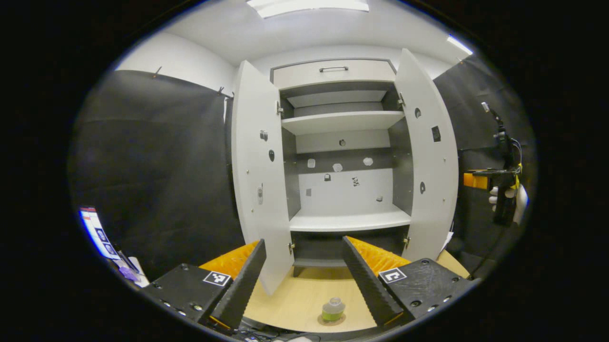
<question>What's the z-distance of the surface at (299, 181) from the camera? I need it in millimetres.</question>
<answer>755 millimetres, roughly.</answer>
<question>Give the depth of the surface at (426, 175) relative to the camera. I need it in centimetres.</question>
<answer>32.7 centimetres or so.</answer>
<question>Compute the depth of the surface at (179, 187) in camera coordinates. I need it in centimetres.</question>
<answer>It's roughly 67.1 centimetres from the lens.</answer>
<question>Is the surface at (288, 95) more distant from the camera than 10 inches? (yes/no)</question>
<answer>yes</answer>
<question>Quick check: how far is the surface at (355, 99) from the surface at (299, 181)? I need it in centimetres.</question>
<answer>Straight line: 54.2 centimetres.</answer>
